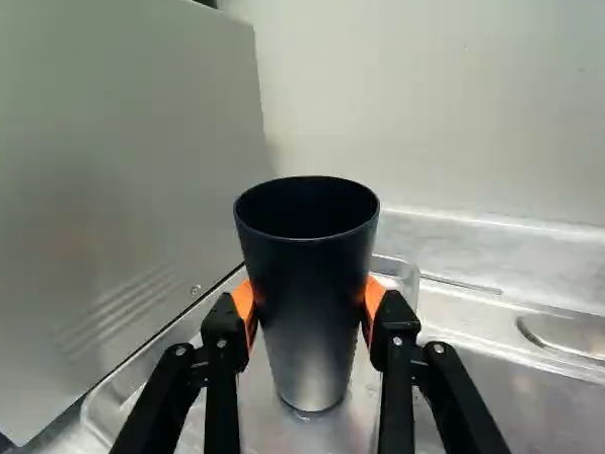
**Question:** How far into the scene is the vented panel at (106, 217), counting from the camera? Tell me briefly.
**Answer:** Maybe 19.3 centimetres.

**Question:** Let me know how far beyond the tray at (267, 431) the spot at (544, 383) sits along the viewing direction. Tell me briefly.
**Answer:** 3.3 centimetres more distance.

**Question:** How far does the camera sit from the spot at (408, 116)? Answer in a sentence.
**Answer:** That's 33.0 centimetres.

